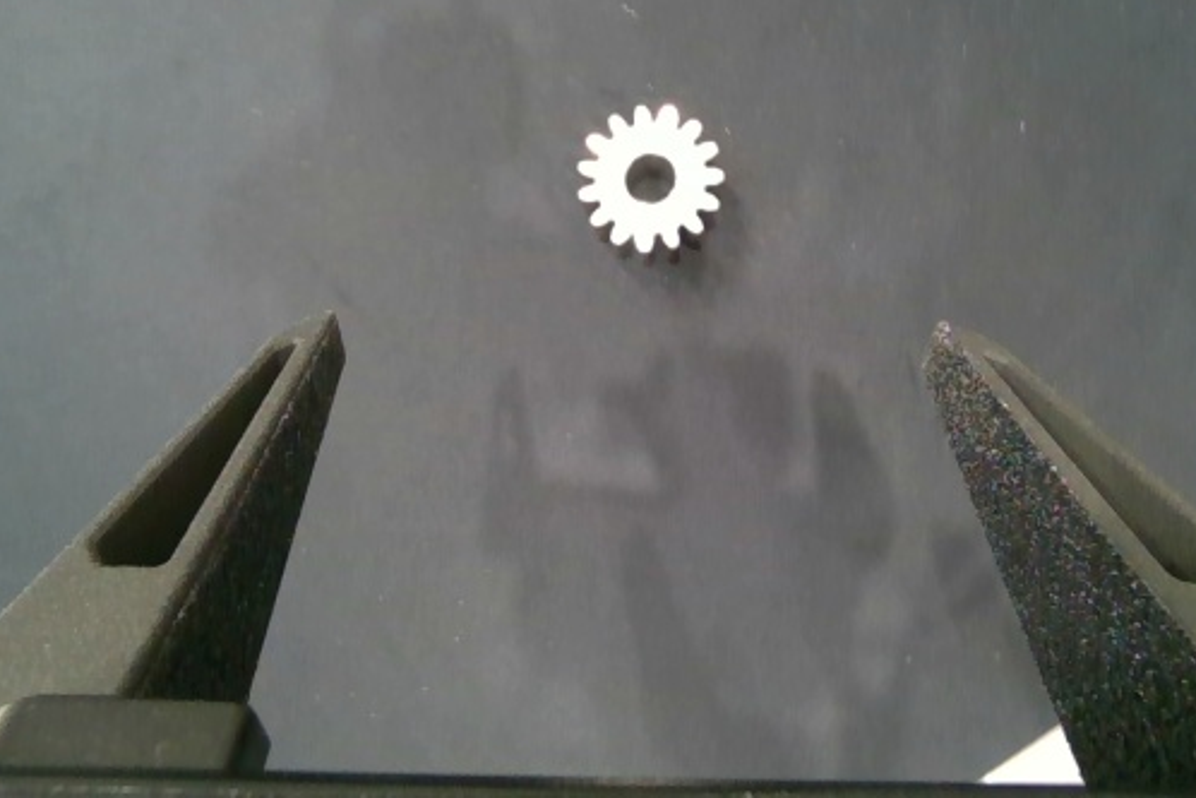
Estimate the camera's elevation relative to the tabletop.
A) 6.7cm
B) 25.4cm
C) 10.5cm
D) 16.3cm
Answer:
B) 25.4cm
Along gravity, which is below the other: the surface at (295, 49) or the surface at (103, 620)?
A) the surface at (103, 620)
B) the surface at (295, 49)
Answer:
B) the surface at (295, 49)
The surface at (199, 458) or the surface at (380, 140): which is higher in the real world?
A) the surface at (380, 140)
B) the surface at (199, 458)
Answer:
B) the surface at (199, 458)
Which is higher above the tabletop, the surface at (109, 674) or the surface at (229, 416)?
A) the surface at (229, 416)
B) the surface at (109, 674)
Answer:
B) the surface at (109, 674)
